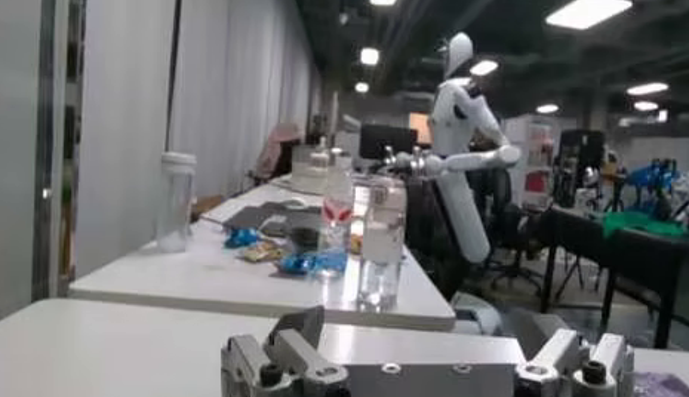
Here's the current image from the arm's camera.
camera-to-pixel 532,200 distance: 534 centimetres.
sensor-to-pixel 372,33 distance: 709 centimetres.
pixel 341,292 distance to camera: 83 centimetres.
pixel 305,22 camera range: 753 centimetres.
distance camera to pixel 234,25: 435 centimetres.
